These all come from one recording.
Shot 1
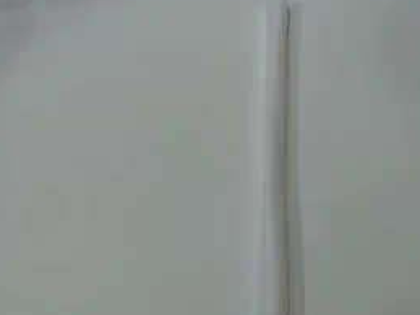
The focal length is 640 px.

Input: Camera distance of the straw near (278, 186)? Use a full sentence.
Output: The distance from the camera to the straw near (278, 186) is 209 millimeters.
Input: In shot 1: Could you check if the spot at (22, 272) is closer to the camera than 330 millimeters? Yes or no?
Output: yes
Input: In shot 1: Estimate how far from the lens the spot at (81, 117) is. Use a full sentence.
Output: Measured from the camera, the spot at (81, 117) is 222 millimeters away.
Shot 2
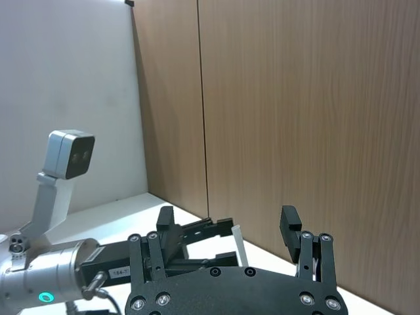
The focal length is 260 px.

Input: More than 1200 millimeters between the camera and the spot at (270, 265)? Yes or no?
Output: no
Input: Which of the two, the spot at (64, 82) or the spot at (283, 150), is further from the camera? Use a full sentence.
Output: Of the two, the spot at (64, 82) and the spot at (283, 150), the farther is the spot at (64, 82).
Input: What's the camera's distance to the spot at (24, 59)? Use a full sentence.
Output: The spot at (24, 59) appears at a camera distance of 744 millimeters.
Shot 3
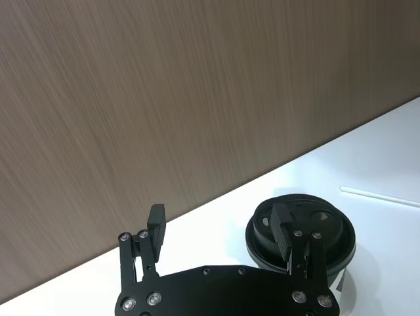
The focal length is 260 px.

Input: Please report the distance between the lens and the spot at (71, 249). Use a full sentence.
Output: The distance from the camera to the spot at (71, 249) is 381 millimeters.
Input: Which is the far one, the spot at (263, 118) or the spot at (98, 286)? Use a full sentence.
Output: Between the spot at (263, 118) and the spot at (98, 286), the more distant from the lens is the spot at (263, 118).
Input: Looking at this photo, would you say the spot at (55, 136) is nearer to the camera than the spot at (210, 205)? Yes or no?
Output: yes
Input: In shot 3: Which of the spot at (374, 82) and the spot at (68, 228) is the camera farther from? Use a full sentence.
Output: Of the two, the spot at (374, 82) and the spot at (68, 228), the farther is the spot at (374, 82).
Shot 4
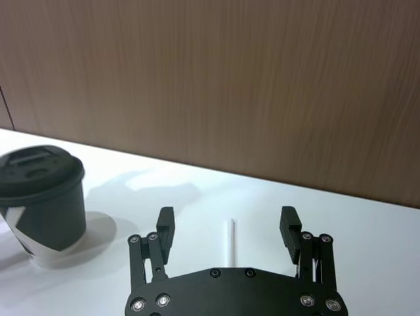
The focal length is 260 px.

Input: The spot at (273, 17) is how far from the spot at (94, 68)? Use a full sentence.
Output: The spot at (273, 17) lies at a distance from the spot at (94, 68) of about 317 millimeters.
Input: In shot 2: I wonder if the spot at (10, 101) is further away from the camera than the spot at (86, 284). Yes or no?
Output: yes
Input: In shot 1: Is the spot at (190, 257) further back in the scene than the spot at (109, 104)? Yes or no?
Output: no
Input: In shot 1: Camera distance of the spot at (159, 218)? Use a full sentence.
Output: The z-distance from the camera to the spot at (159, 218) is 198 millimeters.
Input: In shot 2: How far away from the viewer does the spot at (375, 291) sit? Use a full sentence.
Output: From where the picture was taken, the spot at (375, 291) is about 417 millimeters away.
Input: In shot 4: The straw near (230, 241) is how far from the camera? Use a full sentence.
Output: The straw near (230, 241) lies at roughly 322 millimeters from the camera.
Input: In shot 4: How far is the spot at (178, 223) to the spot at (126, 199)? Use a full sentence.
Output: The Euclidean distance from the spot at (178, 223) to the spot at (126, 199) measures 96 millimeters.
